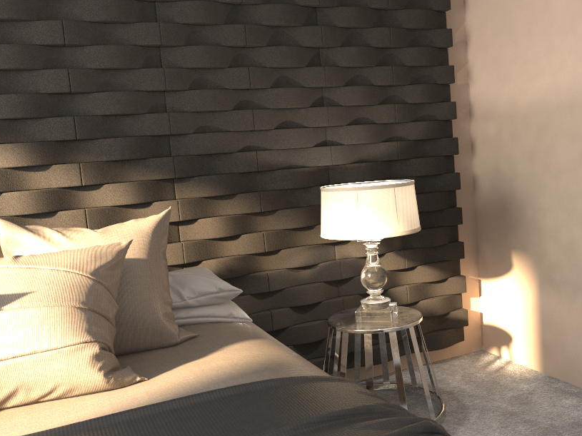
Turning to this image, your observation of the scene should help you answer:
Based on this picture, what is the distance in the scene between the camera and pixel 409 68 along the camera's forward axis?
3383 mm

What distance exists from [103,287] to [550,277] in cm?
224

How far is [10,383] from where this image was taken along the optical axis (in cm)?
173

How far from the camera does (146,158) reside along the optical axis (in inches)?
113

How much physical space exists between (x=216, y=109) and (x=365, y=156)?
0.85 m

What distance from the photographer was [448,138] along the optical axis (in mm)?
3483

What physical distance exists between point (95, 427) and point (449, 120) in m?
2.64

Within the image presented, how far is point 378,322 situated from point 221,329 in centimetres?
77

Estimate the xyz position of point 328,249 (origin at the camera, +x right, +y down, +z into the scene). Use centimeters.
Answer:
(19, 16, 327)

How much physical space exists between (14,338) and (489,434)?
1.93 m

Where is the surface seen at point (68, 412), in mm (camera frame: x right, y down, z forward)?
(-589, 516, 1705)

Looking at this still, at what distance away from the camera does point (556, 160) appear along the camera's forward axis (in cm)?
303

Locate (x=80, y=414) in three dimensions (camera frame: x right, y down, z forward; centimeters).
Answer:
(-55, 52, 168)

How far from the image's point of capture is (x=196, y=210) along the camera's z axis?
2977 mm

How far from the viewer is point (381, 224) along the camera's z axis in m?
2.66

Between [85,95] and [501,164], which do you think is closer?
[85,95]

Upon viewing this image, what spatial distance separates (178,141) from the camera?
2955 mm

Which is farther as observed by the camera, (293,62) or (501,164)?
(501,164)

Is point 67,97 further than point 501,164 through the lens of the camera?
No

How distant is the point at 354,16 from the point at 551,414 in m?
2.15

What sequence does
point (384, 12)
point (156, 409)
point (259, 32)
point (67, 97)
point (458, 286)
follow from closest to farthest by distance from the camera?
point (156, 409)
point (67, 97)
point (259, 32)
point (384, 12)
point (458, 286)

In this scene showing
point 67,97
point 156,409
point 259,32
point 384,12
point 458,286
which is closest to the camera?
point 156,409

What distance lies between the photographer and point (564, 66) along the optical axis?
2.92 meters
